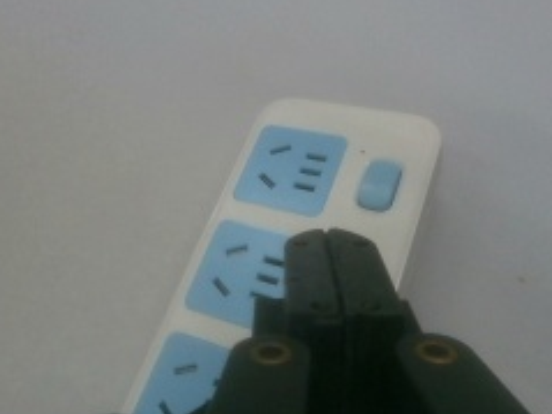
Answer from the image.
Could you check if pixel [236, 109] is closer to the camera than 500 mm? Yes.
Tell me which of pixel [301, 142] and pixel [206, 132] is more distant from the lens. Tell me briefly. Pixel [206, 132] is further away.
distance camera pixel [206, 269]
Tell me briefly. 168 mm or so.
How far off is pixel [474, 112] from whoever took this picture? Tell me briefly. About 225 mm.
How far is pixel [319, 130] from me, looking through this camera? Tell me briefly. The camera is 187 mm from pixel [319, 130].
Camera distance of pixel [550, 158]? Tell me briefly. Estimated at 213 mm.
